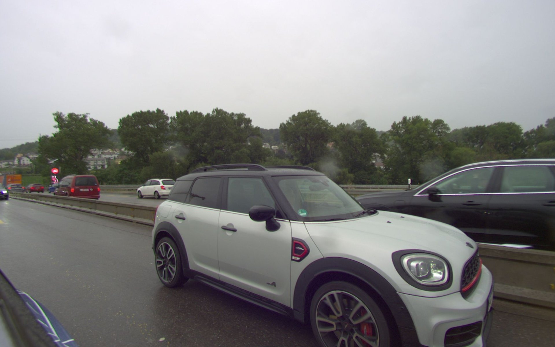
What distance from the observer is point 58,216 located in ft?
40.1

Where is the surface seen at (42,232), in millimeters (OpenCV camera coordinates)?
(-6676, 1675, 8334)

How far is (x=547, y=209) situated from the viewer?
392cm

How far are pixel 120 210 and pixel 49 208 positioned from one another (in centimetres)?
894

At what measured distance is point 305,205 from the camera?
4223 millimetres

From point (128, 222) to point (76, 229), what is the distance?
1.53 metres

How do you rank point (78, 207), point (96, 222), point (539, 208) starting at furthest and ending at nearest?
point (78, 207) → point (96, 222) → point (539, 208)

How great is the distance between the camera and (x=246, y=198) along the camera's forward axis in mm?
4441

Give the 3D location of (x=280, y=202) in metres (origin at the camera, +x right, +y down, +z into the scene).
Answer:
(0.11, 0.45, 4.42)

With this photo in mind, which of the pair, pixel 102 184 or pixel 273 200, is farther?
pixel 102 184

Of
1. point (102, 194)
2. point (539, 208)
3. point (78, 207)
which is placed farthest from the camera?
point (102, 194)

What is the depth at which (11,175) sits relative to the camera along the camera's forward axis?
6185 cm

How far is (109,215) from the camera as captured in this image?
11120 millimetres

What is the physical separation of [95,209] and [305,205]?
11.6m

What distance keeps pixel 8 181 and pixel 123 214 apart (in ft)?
237

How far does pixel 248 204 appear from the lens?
4.53 m

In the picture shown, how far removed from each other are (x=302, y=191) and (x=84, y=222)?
9238 mm

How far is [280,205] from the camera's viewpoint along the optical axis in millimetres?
4729

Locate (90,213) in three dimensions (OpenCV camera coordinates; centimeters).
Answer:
(-795, 172, 1258)

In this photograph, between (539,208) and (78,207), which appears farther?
(78,207)

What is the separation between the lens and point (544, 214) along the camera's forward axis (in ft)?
13.1

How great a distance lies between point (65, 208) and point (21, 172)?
6489 cm

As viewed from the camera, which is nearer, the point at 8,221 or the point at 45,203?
the point at 8,221
